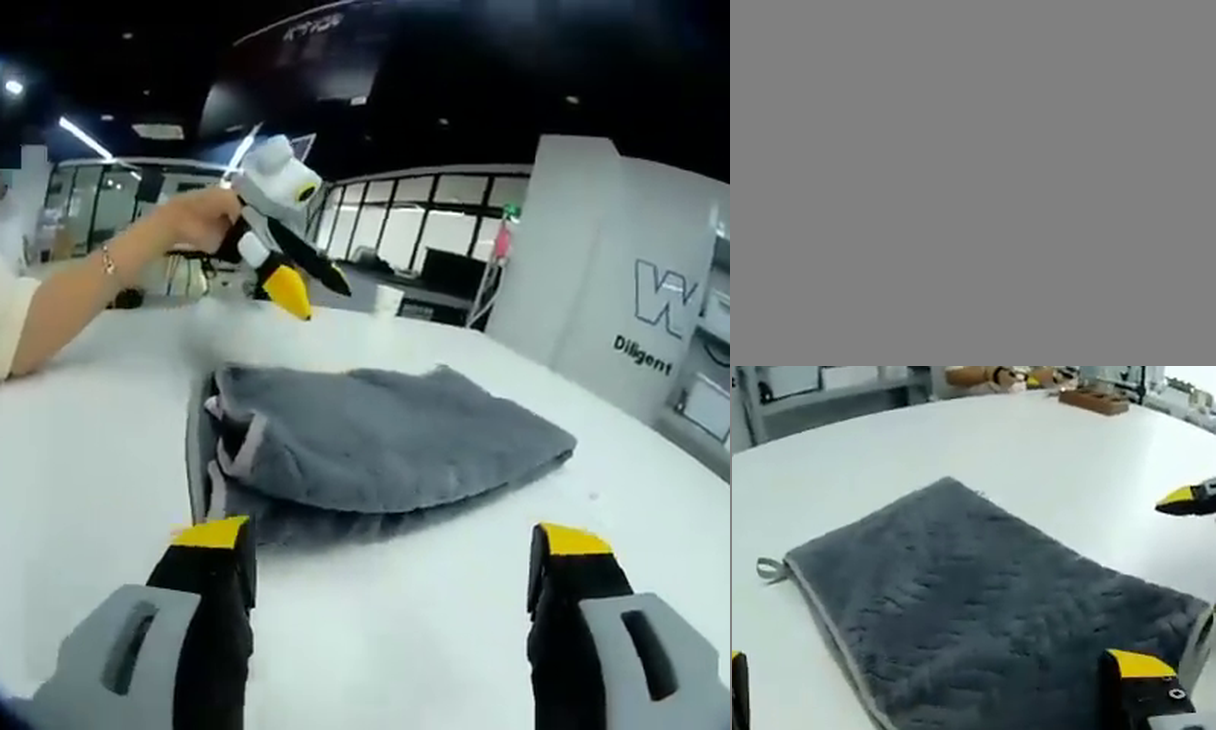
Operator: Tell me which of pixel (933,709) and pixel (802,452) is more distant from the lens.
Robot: pixel (802,452)
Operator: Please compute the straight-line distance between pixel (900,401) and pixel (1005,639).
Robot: 2863mm
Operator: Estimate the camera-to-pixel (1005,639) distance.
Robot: 215mm
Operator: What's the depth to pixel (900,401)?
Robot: 2573mm
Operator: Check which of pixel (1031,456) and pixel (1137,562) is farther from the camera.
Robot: pixel (1031,456)
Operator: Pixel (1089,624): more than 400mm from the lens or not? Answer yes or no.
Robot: no
